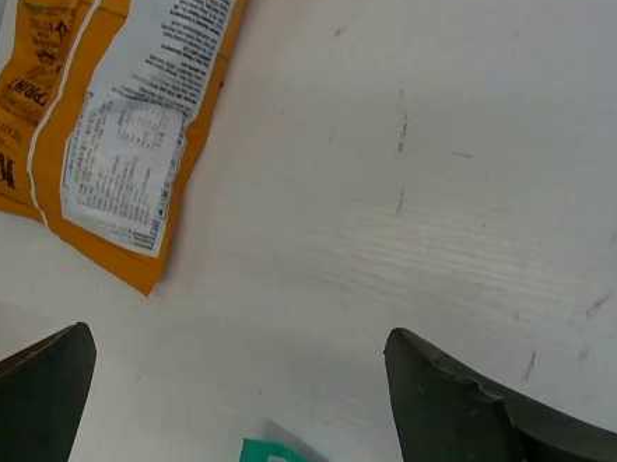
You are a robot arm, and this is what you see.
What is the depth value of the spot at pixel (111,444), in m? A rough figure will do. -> 0.32 metres.
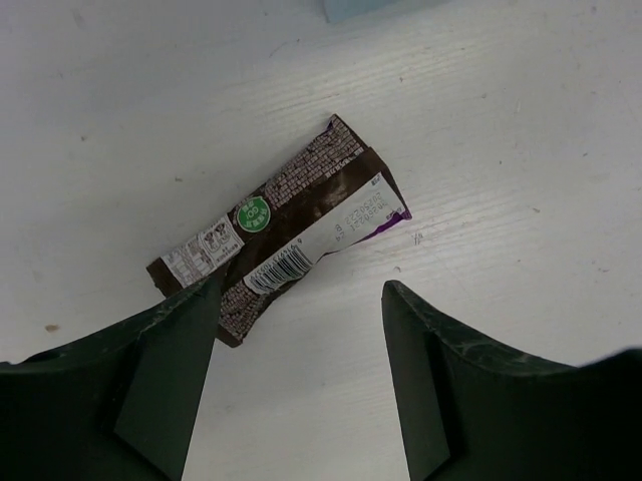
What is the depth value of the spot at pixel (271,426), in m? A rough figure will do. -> 0.23 metres.
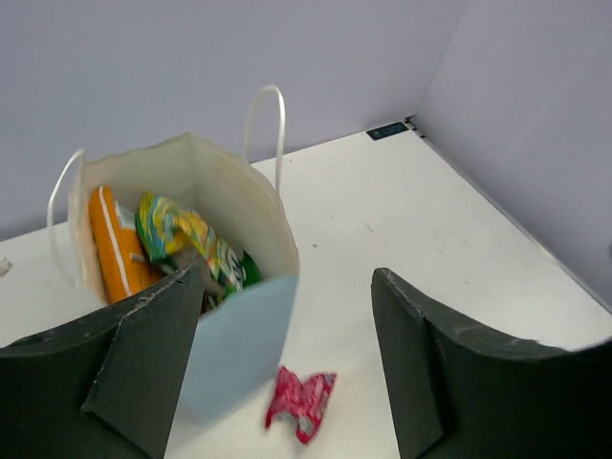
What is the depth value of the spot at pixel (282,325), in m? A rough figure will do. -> 0.35 metres.
